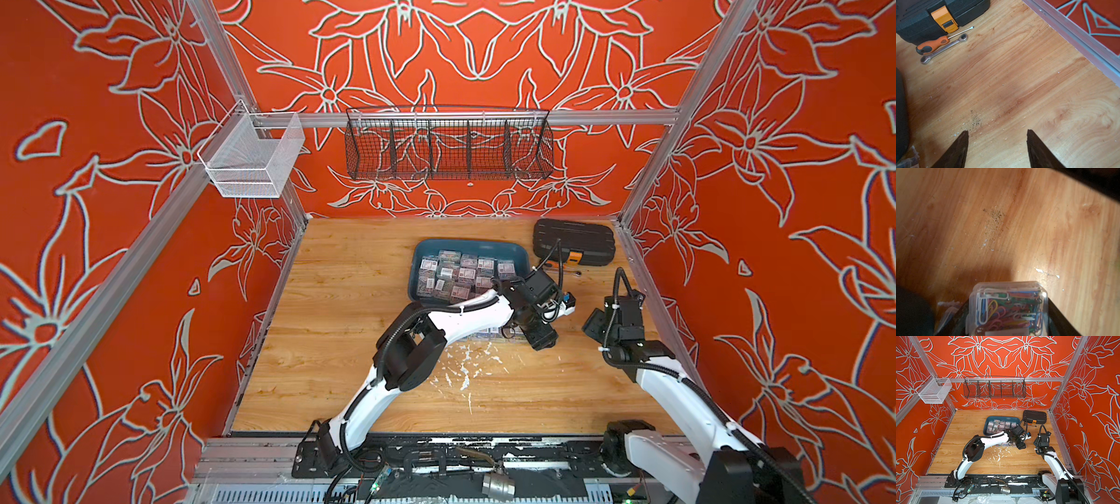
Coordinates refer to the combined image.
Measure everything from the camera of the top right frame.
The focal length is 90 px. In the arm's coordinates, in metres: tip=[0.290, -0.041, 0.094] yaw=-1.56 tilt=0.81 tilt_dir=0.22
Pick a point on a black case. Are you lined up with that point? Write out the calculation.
Black case: pixel (917, 19)
Spot straight below the gripper: (1008, 127)
Offset right in the picture ≈ -0.186 m
Offset up in the picture ≈ 0.204 m
Picture right, in the arm's axes = (cos(yaw), sin(yaw)) = (cos(-1.56), sin(-1.56)) = (0.011, -1.000)
Picture up, in the arm's axes = (-sin(yaw), cos(yaw)) = (1.000, 0.011)
Move = offset right × picture right + offset up × picture up = -0.186 × (0.011, -1.000) + 0.204 × (1.000, 0.011) = (0.202, 0.188) m
New position = tip + move = (0.290, -0.041) + (0.202, 0.188) = (0.492, 0.147) m
Distance to move = √(0.202² + 0.188²) = 0.276 m
Lined up (within 0.02 m)? 0.276 ≥ 0.02, so no
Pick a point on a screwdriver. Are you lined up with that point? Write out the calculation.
Screwdriver: pixel (934, 43)
Spot straight below the gripper: (1008, 127)
Offset right in the picture ≈ -0.181 m
Offset up in the picture ≈ 0.181 m
Picture right, in the arm's axes = (cos(yaw), sin(yaw)) = (cos(-1.56), sin(-1.56)) = (0.011, -1.000)
Picture up, in the arm's axes = (-sin(yaw), cos(yaw)) = (1.000, 0.011)
Move = offset right × picture right + offset up × picture up = -0.181 × (0.011, -1.000) + 0.181 × (1.000, 0.011) = (0.179, 0.183) m
New position = tip + move = (0.290, -0.041) + (0.179, 0.183) = (0.469, 0.142) m
Distance to move = √(0.179² + 0.183²) = 0.256 m
Lined up (within 0.02 m)? 0.256 ≥ 0.02, so no
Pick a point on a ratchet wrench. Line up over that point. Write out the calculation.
Ratchet wrench: pixel (943, 48)
Spot straight below the gripper: (1008, 127)
Offset right in the picture ≈ -0.163 m
Offset up in the picture ≈ 0.173 m
Picture right, in the arm's axes = (cos(yaw), sin(yaw)) = (cos(-1.56), sin(-1.56)) = (0.011, -1.000)
Picture up, in the arm's axes = (-sin(yaw), cos(yaw)) = (1.000, 0.011)
Move = offset right × picture right + offset up × picture up = -0.163 × (0.011, -1.000) + 0.173 × (1.000, 0.011) = (0.171, 0.165) m
New position = tip + move = (0.290, -0.041) + (0.171, 0.165) = (0.461, 0.124) m
Distance to move = √(0.171² + 0.165²) = 0.238 m
Lined up already (within 0.02 m)? 0.238 ≥ 0.02, so no
